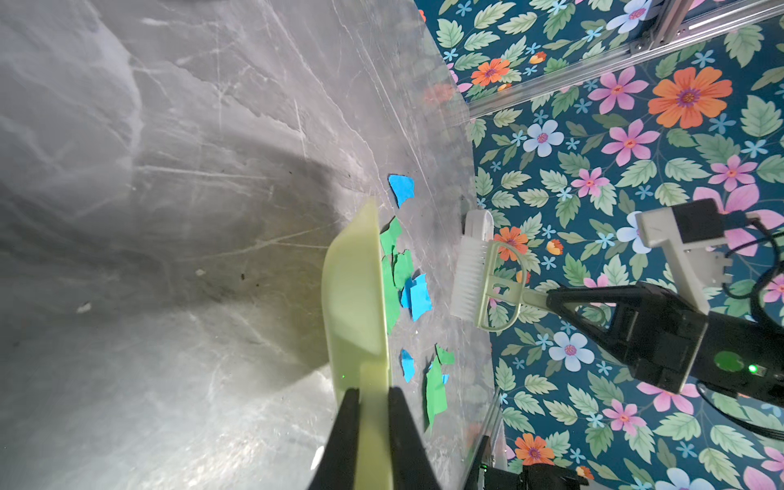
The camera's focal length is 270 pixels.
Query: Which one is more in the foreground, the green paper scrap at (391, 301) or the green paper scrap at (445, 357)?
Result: the green paper scrap at (391, 301)
